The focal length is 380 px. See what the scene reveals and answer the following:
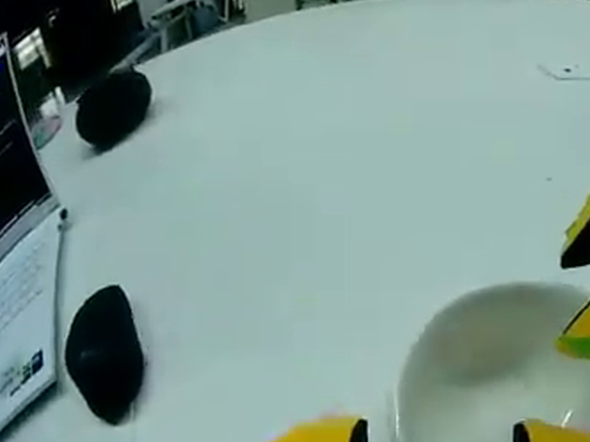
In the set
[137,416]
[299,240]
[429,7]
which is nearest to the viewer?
[137,416]

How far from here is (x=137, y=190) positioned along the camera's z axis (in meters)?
0.395

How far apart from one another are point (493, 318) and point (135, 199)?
36.6cm

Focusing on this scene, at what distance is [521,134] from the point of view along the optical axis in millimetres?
291

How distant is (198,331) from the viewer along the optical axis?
0.780 ft

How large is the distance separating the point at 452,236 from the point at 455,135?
0.126m

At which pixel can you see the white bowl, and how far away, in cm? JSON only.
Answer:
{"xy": [516, 402], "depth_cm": 12.7}

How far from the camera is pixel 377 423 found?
16.3 cm

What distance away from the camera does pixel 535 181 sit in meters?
0.245

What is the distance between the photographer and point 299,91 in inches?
17.90

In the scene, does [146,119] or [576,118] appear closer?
[576,118]

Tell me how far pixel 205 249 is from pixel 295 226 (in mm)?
75

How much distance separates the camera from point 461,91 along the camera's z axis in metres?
0.370

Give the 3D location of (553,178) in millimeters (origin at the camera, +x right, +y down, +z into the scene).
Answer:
(199, -38, 243)

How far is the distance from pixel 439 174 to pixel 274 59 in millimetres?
412

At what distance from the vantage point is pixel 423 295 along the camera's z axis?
0.206 metres

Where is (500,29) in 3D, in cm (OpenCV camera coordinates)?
(32.0, -34.6, 51.9)

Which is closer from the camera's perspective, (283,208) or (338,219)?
(338,219)
